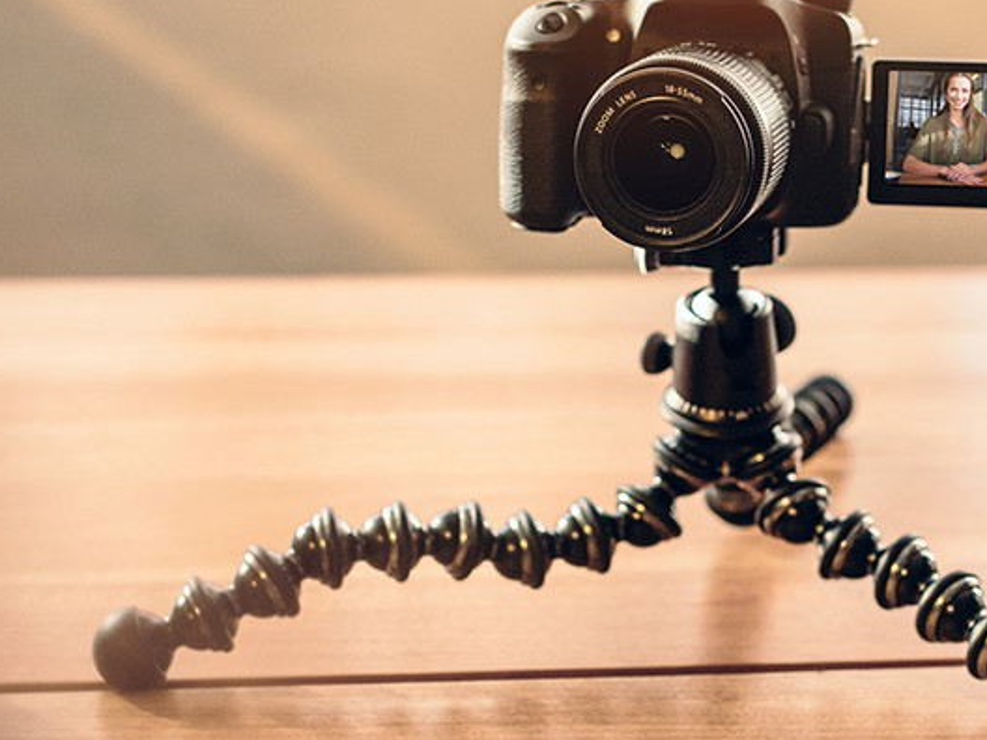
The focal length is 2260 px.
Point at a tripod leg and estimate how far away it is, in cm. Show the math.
Position in the image: (384, 550)
Opposite edges: (92, 645), (686, 488)
Size in the image = √((686 - 92)² + (645 - 488)²) = 614 px
Actual size ≈ 21.9 cm
Distance = focal length · actual size / size in the image = 2260 · 21.9 / 614 = 80.6 cm
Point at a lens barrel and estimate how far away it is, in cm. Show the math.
Position in the image: (683, 146)
Opposite edges: (587, 204), (780, 86)
Size in the image = √((780 - 587)² + (204 - 86)²) = 226 px
Actual size ≈ 7.6 cm
Distance = focal length · actual size / size in the image = 2260 · 7.6 / 226 = 76.0 cm
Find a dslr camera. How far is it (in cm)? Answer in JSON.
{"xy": [726, 111], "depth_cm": 74.9}
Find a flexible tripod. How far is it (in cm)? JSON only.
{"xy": [737, 488], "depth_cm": 85.7}
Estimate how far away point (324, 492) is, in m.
0.910
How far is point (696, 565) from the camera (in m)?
0.858
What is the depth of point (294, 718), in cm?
74.5
